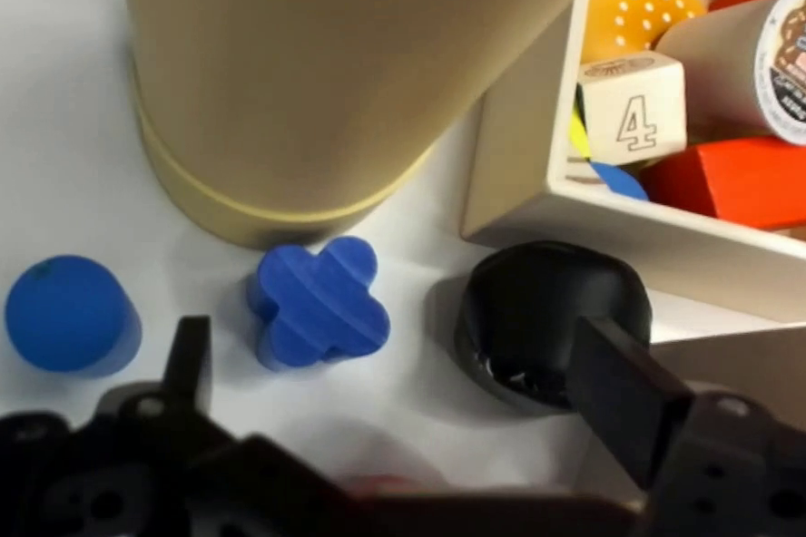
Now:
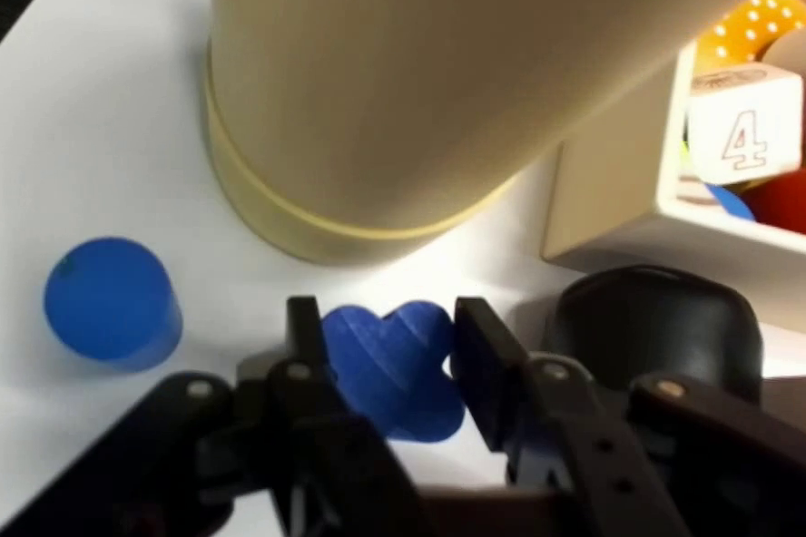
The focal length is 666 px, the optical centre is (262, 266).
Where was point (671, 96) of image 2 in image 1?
[560, 84]
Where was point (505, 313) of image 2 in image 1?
[425, 292]
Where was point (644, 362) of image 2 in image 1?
[543, 333]
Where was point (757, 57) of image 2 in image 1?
[652, 46]
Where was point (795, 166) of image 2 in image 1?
[682, 147]
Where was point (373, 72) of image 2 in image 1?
[254, 75]
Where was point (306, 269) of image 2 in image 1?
[246, 255]
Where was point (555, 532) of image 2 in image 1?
on the gripper
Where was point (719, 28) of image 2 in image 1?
[618, 19]
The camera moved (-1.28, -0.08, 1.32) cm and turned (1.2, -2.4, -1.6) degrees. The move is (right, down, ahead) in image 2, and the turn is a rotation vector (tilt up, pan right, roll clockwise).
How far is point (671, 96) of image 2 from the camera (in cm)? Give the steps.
Same point in image 1: (560, 84)
Lens distortion: small
With the camera's turn undone = (560, 84) rotated by (-1.2, 2.4, 1.6) degrees = (597, 104)
Shift in x = 597 − 671 = -74 px
Pixels from centre = 597 − 262 = 335 px
Depth = (focal length × move right − pixels from centre × move ahead) / shift = (666 × (-1.28) − 335 × 1.32) / (-74) = (-852.48 − 442.2) / (-74) = -1294.68 / (-74) = 17.5 cm
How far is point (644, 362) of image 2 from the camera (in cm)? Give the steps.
Same point in image 1: (543, 333)
Lens distortion: small
With the camera's turn undone = (543, 333) rotated by (-1.2, 2.4, 1.6) degrees = (575, 357)
Shift in x = 575 − 644 = -69 px
Pixels from centre = 575 − 262 = 313 px
Depth = (focal length × move right − pixels from centre × move ahead) / shift = (666 × (-1.28) − 313 × 1.32) / (-69) = (-852.48 − 413.16) / (-69) = -1265.64 / (-69) = 18.3 cm
